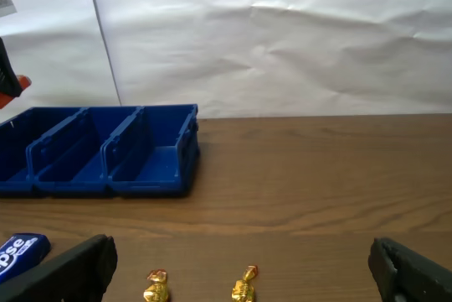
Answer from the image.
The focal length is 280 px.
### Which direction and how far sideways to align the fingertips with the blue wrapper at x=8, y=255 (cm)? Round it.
24 cm to the left

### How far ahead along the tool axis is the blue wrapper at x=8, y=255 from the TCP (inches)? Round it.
5 in

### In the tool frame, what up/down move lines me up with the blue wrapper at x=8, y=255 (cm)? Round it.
15 cm down

